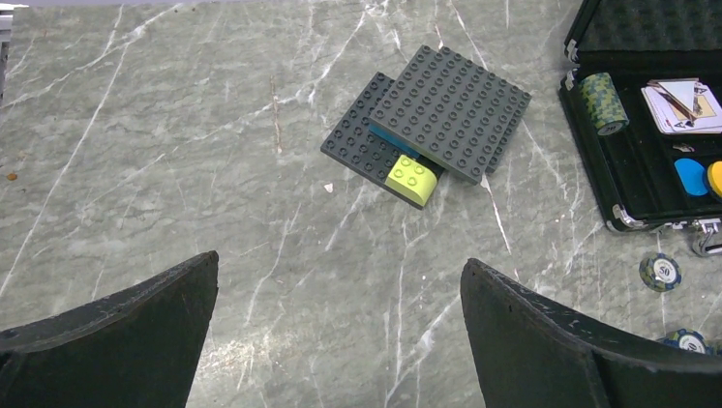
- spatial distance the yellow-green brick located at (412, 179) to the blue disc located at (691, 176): 356 millimeters.
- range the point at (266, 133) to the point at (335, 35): 167 millimeters.
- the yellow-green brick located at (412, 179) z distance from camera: 431 millimeters.
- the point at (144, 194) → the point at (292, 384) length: 235 millimeters.
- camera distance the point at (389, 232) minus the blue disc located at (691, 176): -70 millimeters.
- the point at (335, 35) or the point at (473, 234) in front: The point at (473, 234).
